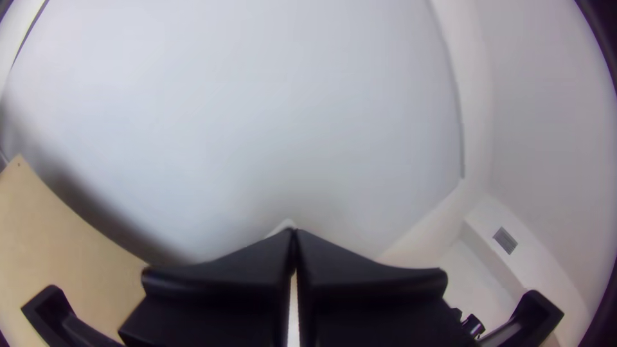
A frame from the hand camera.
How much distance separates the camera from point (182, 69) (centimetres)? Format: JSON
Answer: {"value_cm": 45.2}
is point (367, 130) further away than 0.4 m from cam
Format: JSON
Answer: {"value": true}
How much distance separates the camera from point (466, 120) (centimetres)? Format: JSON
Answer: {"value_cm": 82.2}
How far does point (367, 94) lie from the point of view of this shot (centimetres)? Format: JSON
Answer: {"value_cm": 62.1}
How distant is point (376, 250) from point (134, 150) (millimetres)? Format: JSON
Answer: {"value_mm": 1181}
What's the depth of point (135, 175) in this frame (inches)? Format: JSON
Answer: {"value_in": 21.2}
